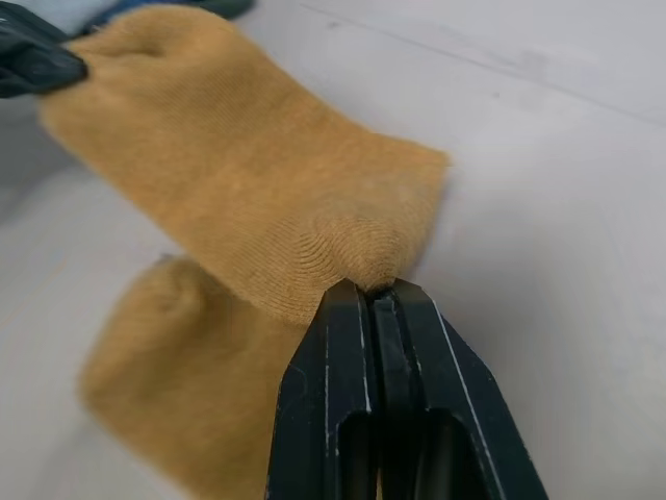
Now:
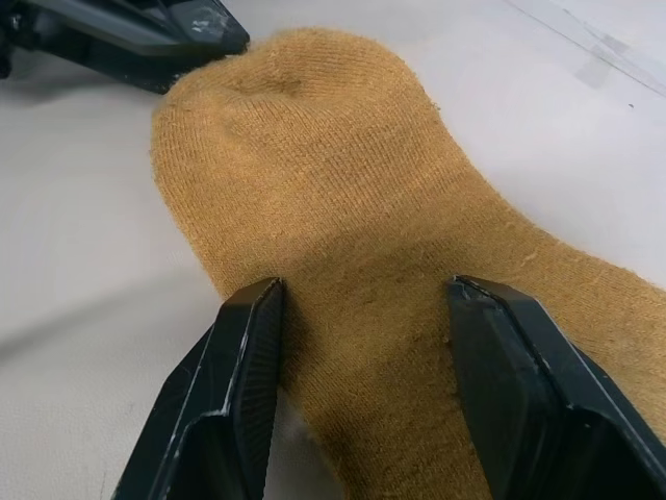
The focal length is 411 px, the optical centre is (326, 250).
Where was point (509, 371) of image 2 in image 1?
on the gripper
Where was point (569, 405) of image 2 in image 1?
on the gripper
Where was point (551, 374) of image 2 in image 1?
on the gripper
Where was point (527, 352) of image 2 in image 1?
on the gripper
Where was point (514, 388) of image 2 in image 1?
on the gripper
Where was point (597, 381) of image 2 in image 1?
on the gripper
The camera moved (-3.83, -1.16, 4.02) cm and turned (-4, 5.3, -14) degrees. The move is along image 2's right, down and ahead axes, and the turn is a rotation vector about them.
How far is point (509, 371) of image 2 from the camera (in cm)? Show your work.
Match in image 1: it moves with the camera, so can't triangulate
Estimated depth ≈ 6.4 cm
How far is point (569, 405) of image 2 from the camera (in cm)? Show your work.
Match in image 1: it moves with the camera, so can't triangulate
Estimated depth ≈ 5.7 cm
